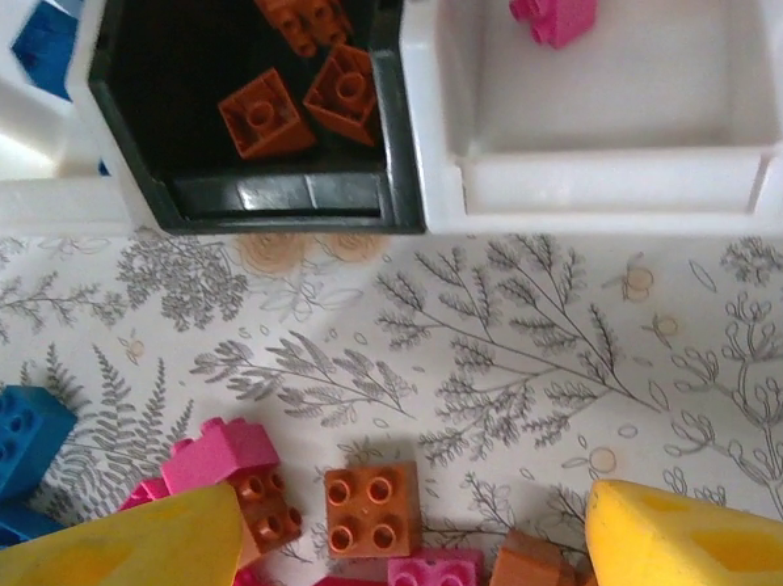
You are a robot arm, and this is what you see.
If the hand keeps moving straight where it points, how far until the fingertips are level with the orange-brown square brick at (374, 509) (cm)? around 7 centimeters
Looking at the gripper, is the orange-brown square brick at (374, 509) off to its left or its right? left
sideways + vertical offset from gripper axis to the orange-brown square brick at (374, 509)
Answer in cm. 1 centimeter left and 7 centimeters down
